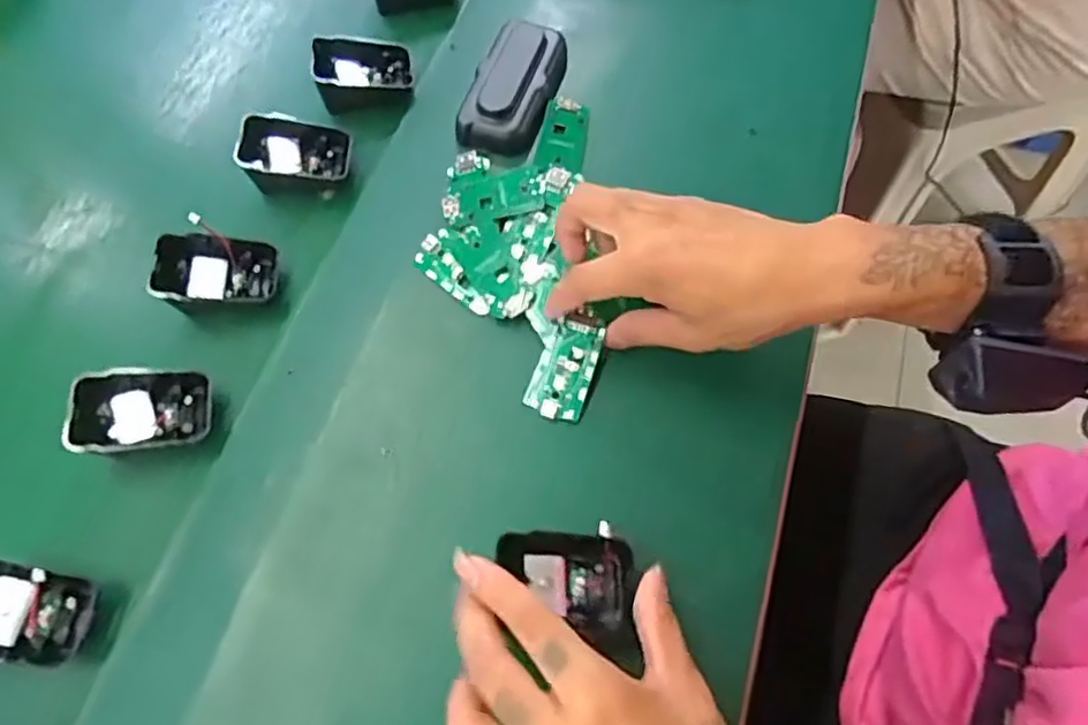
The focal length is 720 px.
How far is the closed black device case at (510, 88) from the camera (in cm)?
48.7
